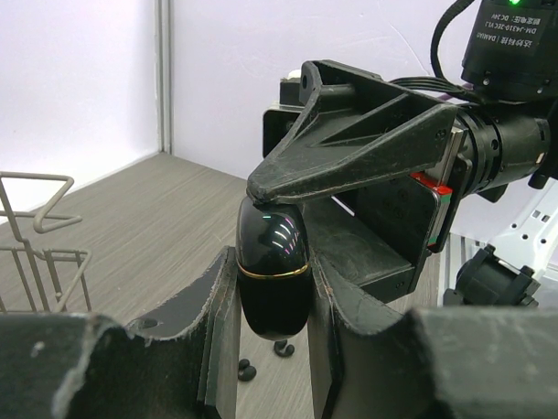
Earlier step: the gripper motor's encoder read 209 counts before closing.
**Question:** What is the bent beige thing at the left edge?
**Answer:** It is part of a wire rack.

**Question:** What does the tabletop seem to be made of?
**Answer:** Grey wood or wood-look laminate

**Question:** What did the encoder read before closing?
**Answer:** 209 counts

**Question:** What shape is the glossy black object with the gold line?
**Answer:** It looks like a rounded oval, similar to an egg.

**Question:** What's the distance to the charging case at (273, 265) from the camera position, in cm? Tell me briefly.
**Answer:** Seen from the camera, the charging case at (273, 265) lies at a depth of 10.3 cm.

